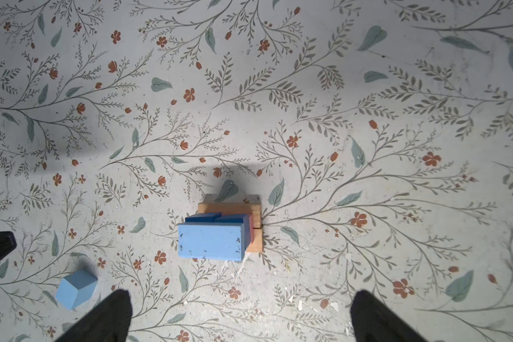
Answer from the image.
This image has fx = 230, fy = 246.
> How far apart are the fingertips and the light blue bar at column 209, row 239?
4 in
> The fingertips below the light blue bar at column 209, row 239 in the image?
yes
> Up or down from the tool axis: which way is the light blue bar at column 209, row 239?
down
